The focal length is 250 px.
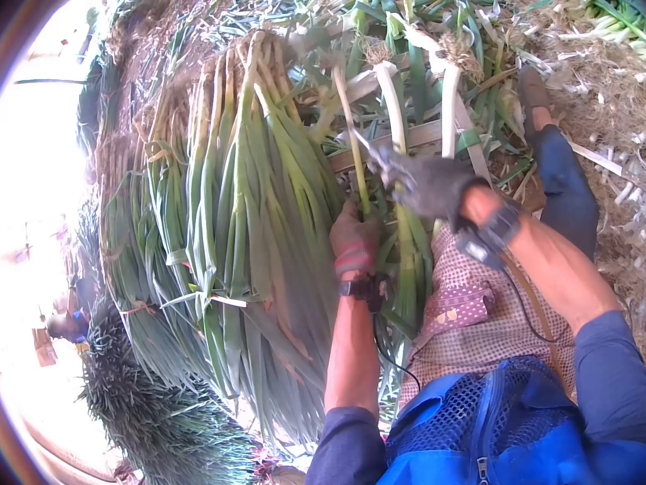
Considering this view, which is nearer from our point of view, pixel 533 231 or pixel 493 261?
pixel 533 231

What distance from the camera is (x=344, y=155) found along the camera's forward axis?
0.471 m

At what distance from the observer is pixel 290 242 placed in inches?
17.20

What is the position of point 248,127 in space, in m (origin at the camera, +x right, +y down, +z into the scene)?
(-0.137, -0.201, 0.391)

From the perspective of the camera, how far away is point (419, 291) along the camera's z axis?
0.446 m

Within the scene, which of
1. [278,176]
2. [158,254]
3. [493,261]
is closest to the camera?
[493,261]

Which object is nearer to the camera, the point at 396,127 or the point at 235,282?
the point at 235,282

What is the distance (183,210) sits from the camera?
1.644 feet

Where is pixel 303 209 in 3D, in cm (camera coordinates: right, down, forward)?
(-3.3, -5.6, 42.3)

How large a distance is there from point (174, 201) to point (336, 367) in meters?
0.484

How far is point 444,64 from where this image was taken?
9.87 inches

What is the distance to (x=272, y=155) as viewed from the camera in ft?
1.412

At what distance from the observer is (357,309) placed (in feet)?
1.160

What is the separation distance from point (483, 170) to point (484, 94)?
1.227 feet

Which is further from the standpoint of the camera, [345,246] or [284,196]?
[284,196]

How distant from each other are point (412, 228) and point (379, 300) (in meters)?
0.140

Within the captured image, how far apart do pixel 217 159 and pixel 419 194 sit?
1.203 feet

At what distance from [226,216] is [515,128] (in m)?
0.757

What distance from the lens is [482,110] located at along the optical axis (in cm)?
53.1

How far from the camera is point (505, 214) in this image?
0.678 feet

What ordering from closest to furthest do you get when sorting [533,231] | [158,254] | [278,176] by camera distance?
[533,231] < [278,176] < [158,254]

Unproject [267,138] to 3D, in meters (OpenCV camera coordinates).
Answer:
(-0.108, -0.195, 0.433)

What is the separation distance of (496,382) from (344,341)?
215 millimetres
